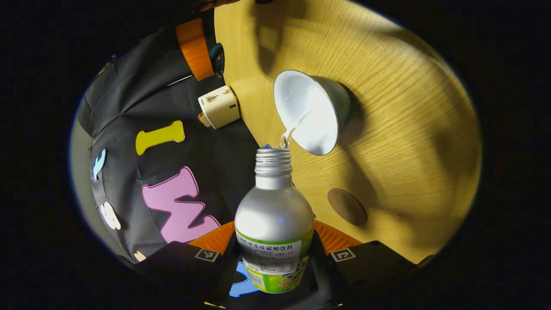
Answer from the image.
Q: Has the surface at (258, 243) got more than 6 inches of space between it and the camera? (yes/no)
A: no
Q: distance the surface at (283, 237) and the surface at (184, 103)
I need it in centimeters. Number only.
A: 90.0
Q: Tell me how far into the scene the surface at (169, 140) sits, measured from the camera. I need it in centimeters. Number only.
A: 54.3
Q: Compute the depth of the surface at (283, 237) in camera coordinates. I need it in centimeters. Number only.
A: 7.5
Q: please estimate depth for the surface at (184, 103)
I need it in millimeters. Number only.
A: 640
